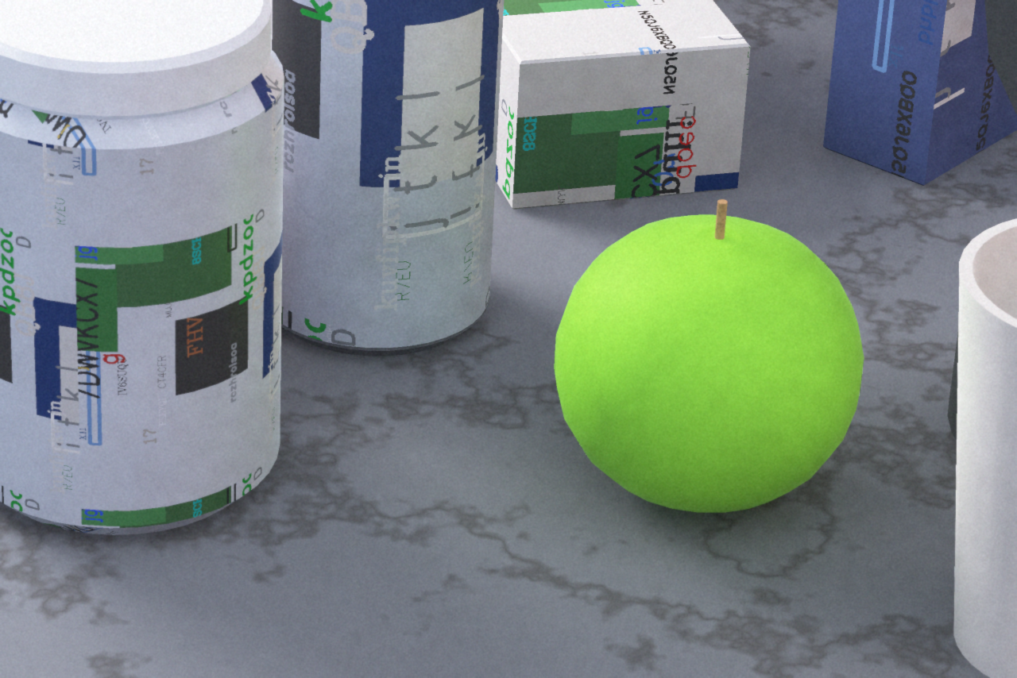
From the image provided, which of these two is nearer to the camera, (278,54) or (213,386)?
(213,386)

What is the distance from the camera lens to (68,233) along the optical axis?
76.3cm

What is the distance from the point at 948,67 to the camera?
987 millimetres

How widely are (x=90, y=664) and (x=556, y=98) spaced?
0.894ft

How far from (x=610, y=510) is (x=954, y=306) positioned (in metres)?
0.156

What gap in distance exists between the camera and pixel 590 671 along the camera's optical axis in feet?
2.528

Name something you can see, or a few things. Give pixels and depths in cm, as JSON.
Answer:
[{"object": "box", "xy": [618, 100], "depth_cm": 96.7}]

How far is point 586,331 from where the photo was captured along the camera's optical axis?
0.806 m

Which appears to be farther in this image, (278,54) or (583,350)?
(278,54)

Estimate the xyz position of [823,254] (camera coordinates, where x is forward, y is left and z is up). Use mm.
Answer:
(961, -94, 25)

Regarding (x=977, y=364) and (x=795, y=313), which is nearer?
(x=977, y=364)

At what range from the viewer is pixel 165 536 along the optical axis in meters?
0.813

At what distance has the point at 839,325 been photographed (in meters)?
0.807

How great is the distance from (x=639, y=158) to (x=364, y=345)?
133 mm

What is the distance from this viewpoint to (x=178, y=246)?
76.9 centimetres

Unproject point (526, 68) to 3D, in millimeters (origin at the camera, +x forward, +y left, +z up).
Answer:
(953, -5, 80)

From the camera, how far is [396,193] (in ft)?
2.844

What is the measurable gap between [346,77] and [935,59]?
0.716ft
